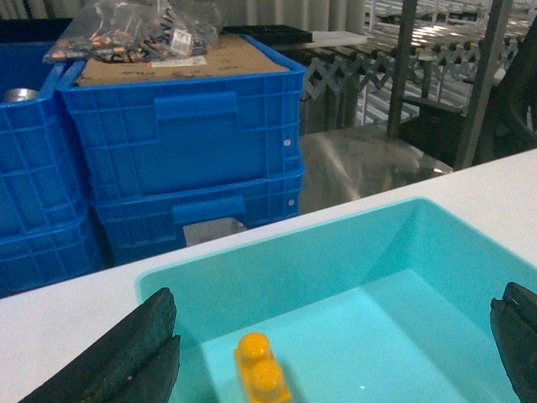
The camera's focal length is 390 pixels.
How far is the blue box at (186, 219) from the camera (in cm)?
58.9
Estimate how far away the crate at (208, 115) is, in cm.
51.8
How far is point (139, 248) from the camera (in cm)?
59.2
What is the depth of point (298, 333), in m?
0.401
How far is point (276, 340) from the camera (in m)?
0.392
